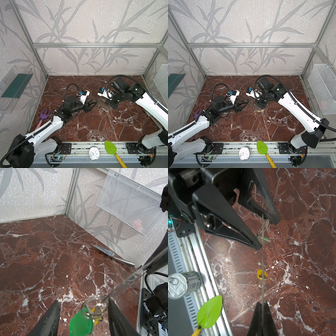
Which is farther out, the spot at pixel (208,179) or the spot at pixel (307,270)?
The spot at pixel (307,270), by depth.
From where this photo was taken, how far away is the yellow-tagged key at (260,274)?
Approximately 34.3 centimetres.
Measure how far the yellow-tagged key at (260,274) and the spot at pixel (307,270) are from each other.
It's about 17.7 centimetres.
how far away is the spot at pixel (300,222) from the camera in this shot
Depth: 35.2 centimetres.
